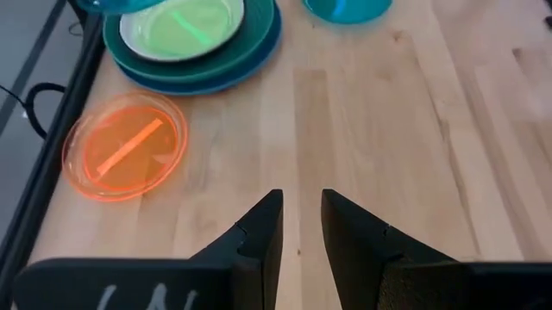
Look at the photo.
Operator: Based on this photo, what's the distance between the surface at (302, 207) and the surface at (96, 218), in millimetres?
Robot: ~241 mm.
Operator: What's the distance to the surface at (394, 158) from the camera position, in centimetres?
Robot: ~34.4 cm.
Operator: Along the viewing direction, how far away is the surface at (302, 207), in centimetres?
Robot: ~32.1 cm.
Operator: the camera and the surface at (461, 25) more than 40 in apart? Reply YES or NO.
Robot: NO.
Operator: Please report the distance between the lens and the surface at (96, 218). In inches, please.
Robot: ~12.7 in.
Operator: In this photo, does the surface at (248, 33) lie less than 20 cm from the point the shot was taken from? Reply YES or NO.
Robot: NO.
